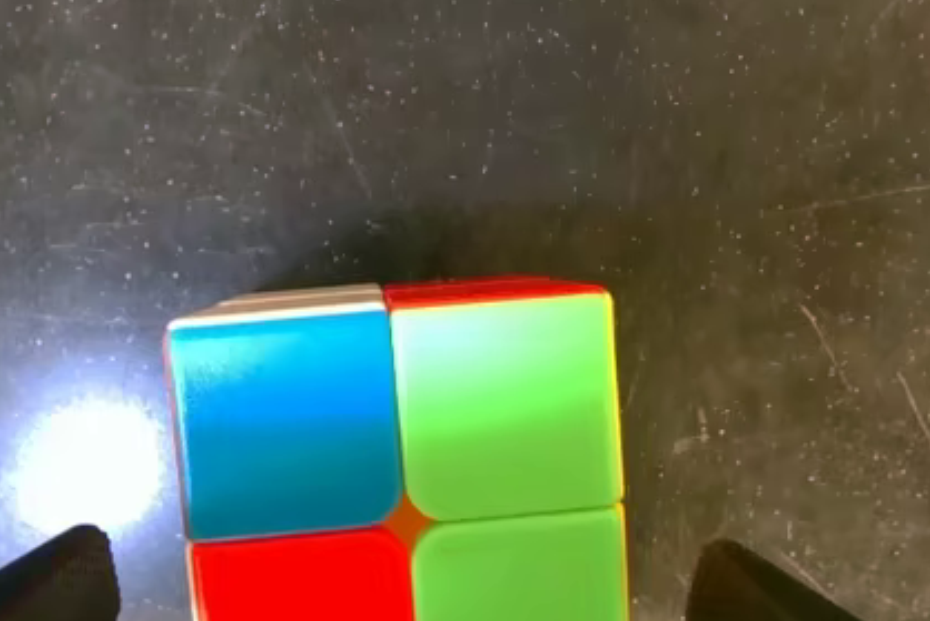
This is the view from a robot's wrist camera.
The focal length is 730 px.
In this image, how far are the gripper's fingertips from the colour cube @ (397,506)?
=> 2.2 cm
